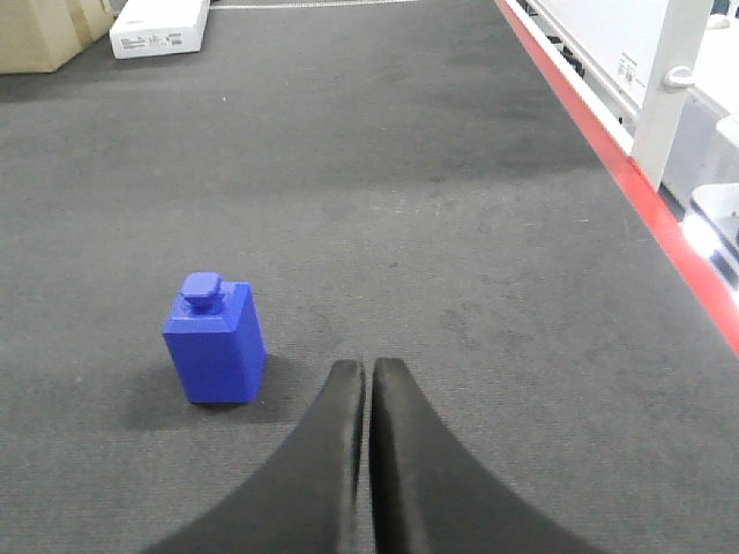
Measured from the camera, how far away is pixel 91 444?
1.181ft

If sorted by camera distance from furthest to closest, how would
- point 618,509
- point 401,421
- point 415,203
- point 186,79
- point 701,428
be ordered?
1. point 186,79
2. point 415,203
3. point 701,428
4. point 618,509
5. point 401,421

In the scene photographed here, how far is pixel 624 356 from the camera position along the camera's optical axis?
1.300 ft

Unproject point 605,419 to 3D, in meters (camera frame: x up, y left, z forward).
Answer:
(-0.100, -0.146, 0.357)

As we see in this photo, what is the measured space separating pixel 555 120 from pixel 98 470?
0.596 m

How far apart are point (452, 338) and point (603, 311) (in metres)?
0.118

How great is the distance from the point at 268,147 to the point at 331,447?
2.038ft

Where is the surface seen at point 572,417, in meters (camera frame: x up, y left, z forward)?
(-0.099, -0.126, 0.359)

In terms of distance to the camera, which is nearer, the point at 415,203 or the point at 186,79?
the point at 415,203

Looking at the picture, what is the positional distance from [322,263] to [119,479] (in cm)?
22.6

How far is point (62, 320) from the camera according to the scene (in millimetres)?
454

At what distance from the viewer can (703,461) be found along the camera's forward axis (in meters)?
0.332

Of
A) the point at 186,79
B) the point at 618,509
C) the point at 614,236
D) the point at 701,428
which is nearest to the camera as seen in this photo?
the point at 618,509

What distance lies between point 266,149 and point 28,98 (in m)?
0.414

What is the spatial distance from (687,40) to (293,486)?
60.2 centimetres

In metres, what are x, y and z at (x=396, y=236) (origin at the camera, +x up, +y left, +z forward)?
(0.021, -0.025, 0.523)

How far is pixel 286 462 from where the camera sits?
81 mm

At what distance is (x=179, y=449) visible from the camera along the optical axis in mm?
354

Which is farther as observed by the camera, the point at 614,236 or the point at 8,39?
the point at 8,39

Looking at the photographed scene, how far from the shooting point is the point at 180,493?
33.1 centimetres

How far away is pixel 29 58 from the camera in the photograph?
88.9cm

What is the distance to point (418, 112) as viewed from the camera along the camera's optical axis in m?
0.734
